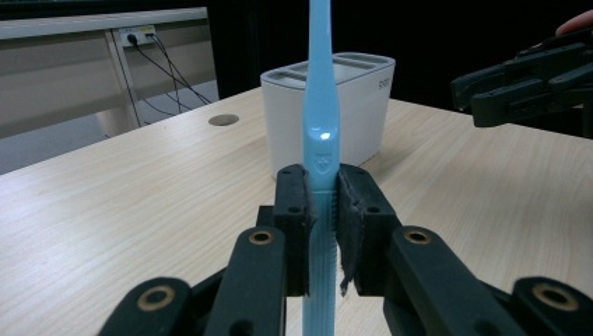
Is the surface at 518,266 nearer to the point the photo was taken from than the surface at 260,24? Yep
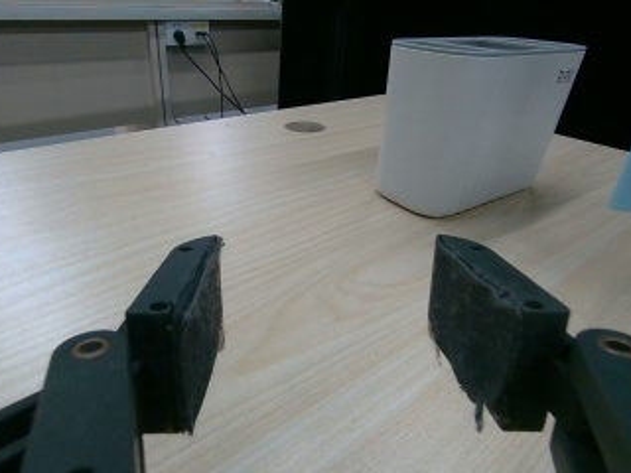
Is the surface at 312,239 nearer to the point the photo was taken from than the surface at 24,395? Nope
